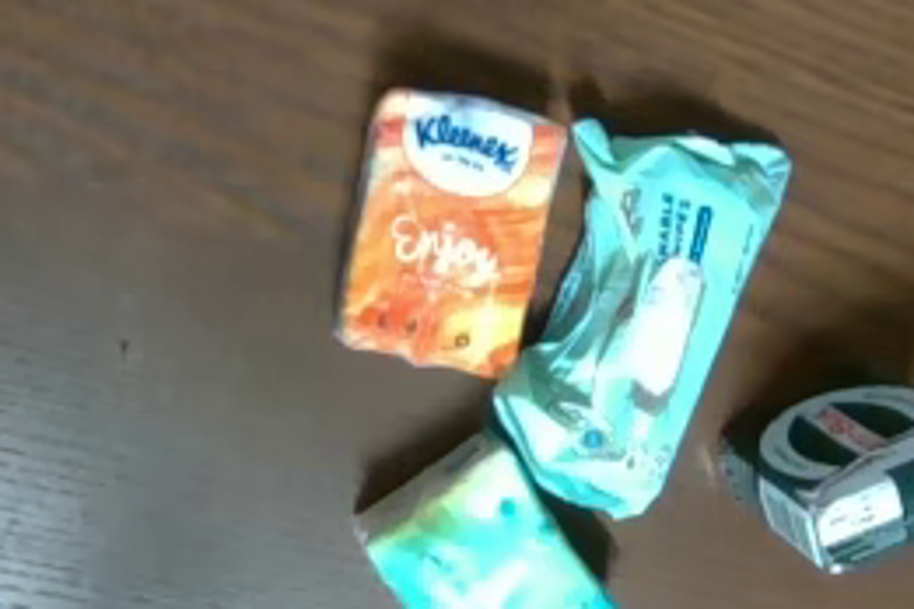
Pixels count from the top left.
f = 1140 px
If a horizontal line sweeps down the photo from its top edge, which would it touch first, the orange packet at (467, 155) or the teal packet at (600, 393)?
the orange packet
Should someone behind the camera, looking the same way, grab the teal packet at (600, 393) with their right or left hand to avoid reaching across their body?
right
